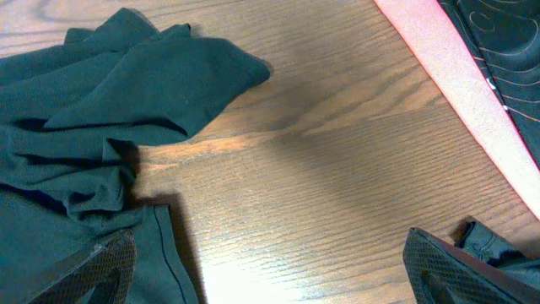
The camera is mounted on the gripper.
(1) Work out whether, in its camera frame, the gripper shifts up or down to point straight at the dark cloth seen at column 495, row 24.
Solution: Up.
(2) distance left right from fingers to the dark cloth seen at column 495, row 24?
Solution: For the dark cloth seen at column 495, row 24: 10 inches right.
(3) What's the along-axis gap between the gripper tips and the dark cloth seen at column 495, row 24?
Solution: About 10 inches along the axis.
